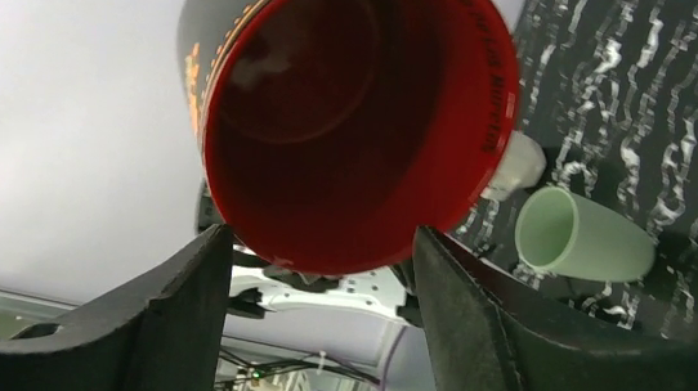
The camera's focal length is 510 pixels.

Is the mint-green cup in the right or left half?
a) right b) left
a
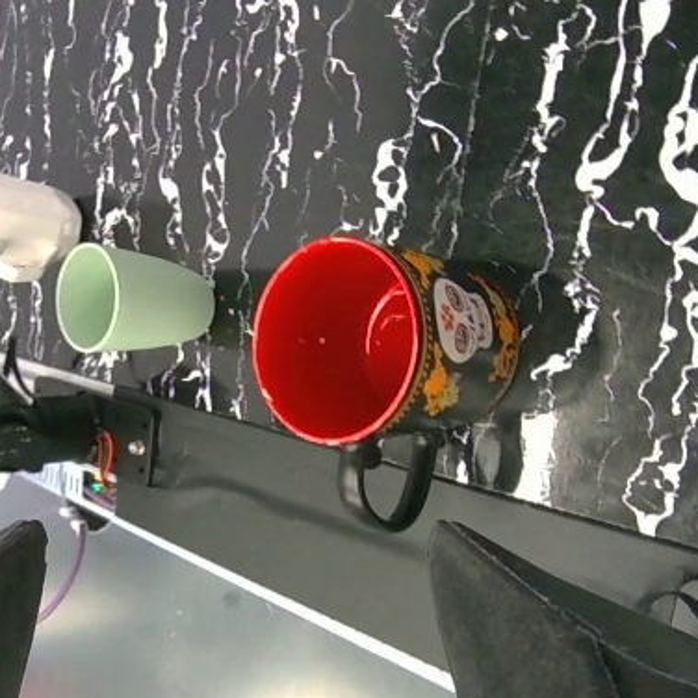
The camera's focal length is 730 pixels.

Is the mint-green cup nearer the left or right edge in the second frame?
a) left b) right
a
